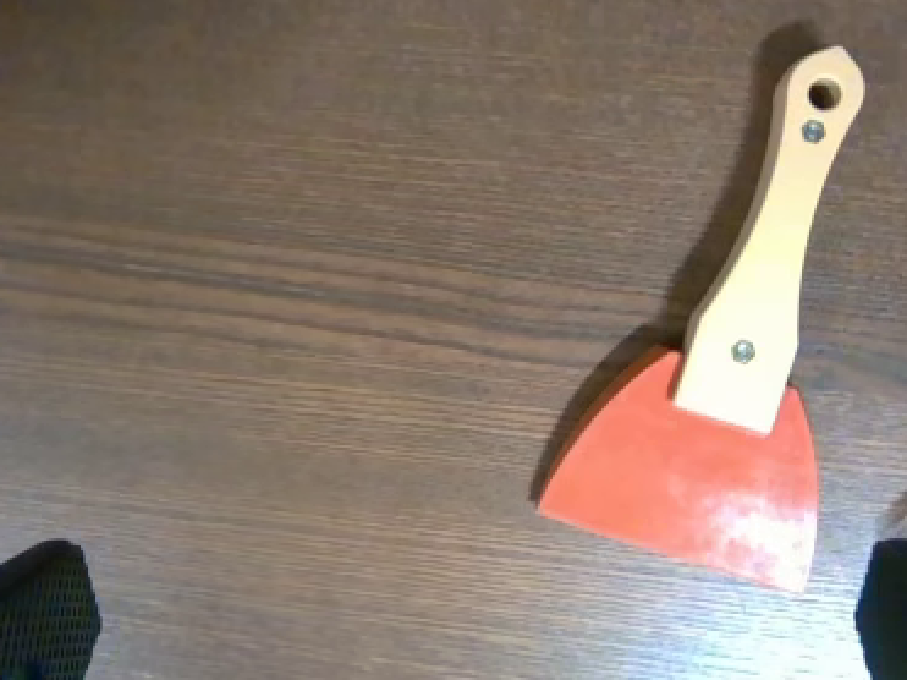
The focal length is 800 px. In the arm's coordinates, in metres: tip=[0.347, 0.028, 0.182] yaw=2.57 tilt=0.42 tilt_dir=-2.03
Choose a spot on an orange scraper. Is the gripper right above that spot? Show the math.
Orange scraper: at (729, 429)
Spot straight below the gripper: (493, 380)
Gap right in the image ≈ 0.081 m
Gap up in the image ≈ -0.015 m
Image right, in the arm's axes = (cos(yaw), sin(yaw)) = (cos(2.57), sin(2.57)) = (-0.841, 0.541)
Image up, in the arm's axes = (-sin(yaw), cos(yaw)) = (-0.541, -0.841)
Move = gap right × image right + gap up × image up = 0.081 × (-0.841, 0.541) + (-0.015) × (-0.541, -0.841) = (-0.060, 0.056) m
New position = tip + move = (0.347, 0.028) + (-0.060, 0.056) = (0.287, 0.084) m
Distance to move = √((-0.060)² + 0.056²) = 0.082 m
Lined up (within 0.02 m)? 0.082 ≥ 0.02, so no
